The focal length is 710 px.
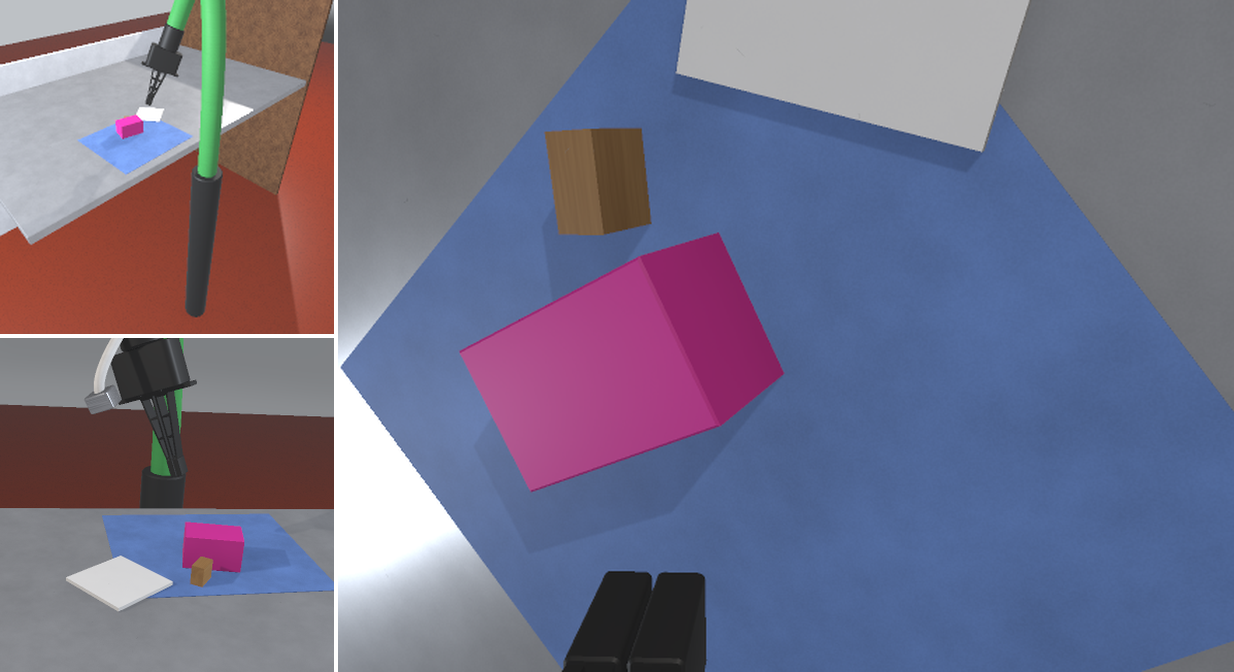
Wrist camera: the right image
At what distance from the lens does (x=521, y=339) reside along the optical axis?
0.22 metres

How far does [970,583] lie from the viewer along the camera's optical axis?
0.24 m

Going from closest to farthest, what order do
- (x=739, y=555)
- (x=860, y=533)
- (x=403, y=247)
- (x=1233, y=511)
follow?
(x=1233, y=511), (x=860, y=533), (x=739, y=555), (x=403, y=247)

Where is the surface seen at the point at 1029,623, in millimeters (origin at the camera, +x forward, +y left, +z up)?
(236, -82, -96)

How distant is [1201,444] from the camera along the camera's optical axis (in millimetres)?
201

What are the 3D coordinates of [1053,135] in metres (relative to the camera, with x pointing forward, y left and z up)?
(0.195, -0.074, 0.056)

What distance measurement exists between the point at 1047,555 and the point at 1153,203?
11.4 cm

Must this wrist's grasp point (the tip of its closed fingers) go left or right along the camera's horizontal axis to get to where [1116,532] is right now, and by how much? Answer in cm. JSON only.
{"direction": "right", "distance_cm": 12.7}

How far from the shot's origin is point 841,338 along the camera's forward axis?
0.23 m

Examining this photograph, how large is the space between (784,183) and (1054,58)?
0.09 m

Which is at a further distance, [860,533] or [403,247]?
[403,247]

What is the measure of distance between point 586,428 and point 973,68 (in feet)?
0.51

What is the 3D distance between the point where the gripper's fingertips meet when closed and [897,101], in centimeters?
15.0

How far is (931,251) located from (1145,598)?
12.7cm

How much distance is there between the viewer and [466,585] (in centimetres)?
35.0

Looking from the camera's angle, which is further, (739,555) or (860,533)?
(739,555)

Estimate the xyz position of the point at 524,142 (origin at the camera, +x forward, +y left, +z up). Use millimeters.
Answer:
(263, 97, 72)

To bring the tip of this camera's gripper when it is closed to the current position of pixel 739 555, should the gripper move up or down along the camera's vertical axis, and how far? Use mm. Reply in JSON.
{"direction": "down", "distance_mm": 30}

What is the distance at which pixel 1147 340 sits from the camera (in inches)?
7.83

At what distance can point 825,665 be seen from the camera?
275mm

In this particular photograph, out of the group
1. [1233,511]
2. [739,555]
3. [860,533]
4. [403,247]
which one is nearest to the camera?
[1233,511]

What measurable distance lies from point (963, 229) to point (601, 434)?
12.7 centimetres

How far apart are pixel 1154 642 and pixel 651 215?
21.7cm

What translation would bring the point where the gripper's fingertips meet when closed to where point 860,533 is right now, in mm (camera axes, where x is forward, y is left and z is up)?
(114, -52, -15)

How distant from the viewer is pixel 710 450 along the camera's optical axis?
0.881 ft

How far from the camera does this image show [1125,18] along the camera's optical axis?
181mm

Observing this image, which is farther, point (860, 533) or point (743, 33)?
point (860, 533)
